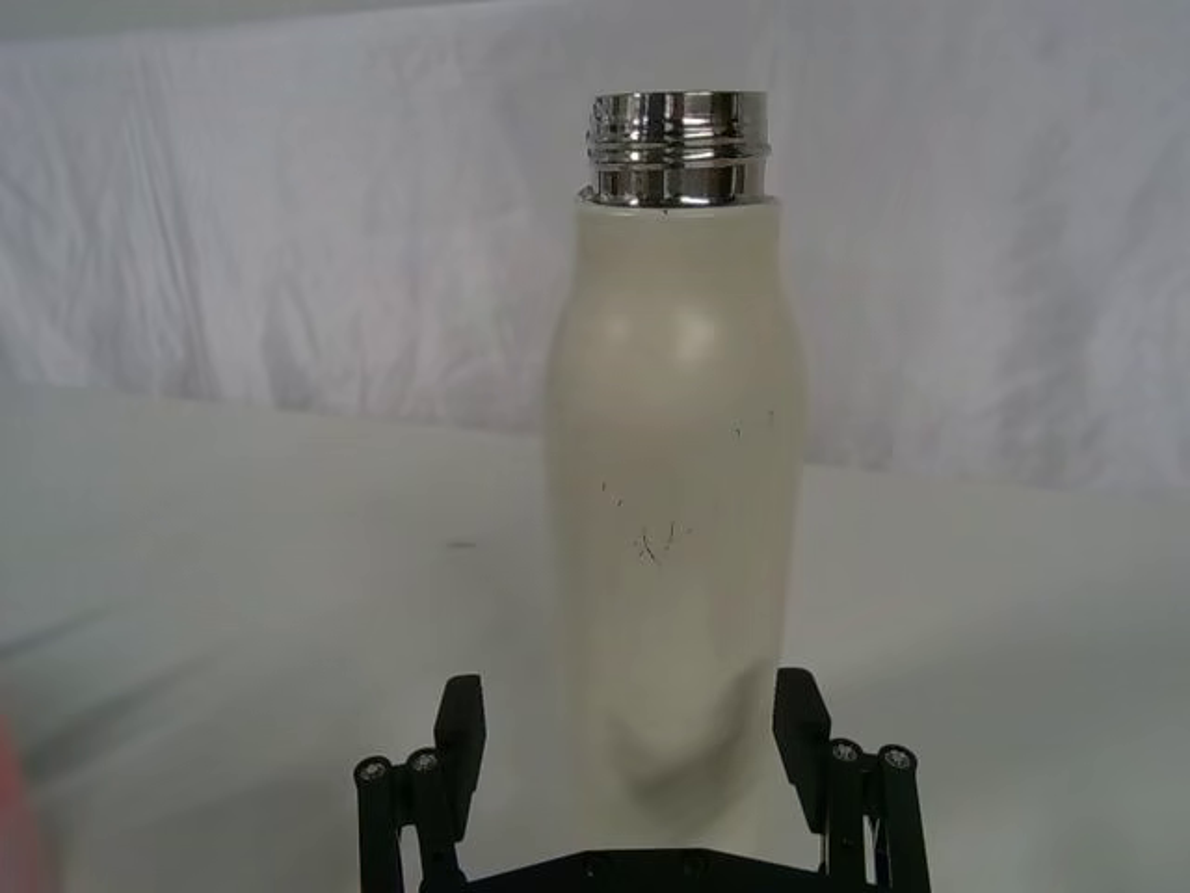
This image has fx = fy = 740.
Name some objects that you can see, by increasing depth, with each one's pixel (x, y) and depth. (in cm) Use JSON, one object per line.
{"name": "cream metal bottle", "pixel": [675, 410], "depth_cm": 15.2}
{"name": "white curtain", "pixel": [988, 201], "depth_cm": 47.6}

